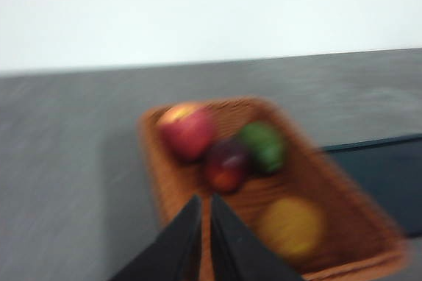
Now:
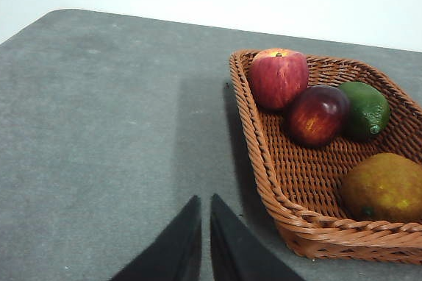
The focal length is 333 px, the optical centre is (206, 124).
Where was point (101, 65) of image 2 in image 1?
[12, 144]
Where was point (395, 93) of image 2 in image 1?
[287, 129]
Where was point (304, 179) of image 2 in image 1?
hidden
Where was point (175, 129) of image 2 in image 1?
[100, 205]
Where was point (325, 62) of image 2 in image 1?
[224, 105]
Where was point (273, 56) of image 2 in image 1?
[178, 117]
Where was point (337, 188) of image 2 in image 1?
hidden
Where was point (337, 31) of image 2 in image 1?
[237, 50]
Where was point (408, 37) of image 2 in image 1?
[298, 44]
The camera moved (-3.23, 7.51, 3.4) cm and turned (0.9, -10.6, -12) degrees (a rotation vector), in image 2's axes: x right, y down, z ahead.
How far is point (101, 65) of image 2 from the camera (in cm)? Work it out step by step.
Match in image 1: (12, 144)
Lens distortion: small
Without the rotation = (12, 144) rotated by (-0.9, 10.6, 12) degrees = (86, 116)
Parallax in y = 116 − 65 = 51 px
Pixels from centre = 116 − 124 = -8 px
Depth = (focal length × move down − pixels from centre × move ahead) ÷ parallax = (333 × 7.51 − (-8) × 3.4) ÷ 51 = (2500.83 − (-27.2)) ÷ 51 = 2528.03 ÷ 51 = 49.6 cm
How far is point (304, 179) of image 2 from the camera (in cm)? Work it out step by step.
Match in image 1: hidden, so can't triangulate
Estimated depth ≈ 31.1 cm
